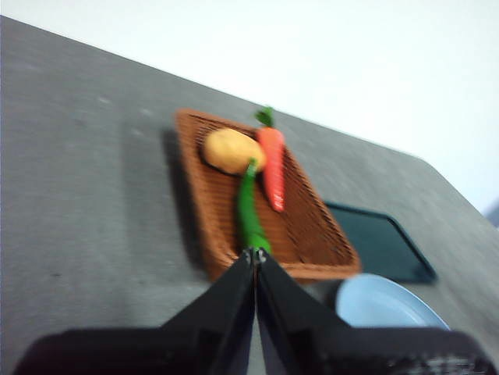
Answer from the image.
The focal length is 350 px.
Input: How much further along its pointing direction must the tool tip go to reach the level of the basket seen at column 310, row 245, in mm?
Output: 293 mm.
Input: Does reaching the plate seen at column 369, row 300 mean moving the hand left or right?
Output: Right.
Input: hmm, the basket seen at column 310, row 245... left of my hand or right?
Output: Right.
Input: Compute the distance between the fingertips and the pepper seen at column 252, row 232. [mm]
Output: 276 mm.
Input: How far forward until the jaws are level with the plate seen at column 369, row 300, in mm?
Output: 275 mm.
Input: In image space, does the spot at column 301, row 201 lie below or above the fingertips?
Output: Above.
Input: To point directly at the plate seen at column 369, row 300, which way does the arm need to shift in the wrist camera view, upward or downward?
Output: Down.
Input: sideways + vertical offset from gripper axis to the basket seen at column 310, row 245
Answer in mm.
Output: 72 mm right, 161 mm down.
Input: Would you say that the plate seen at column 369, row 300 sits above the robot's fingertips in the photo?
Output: No.
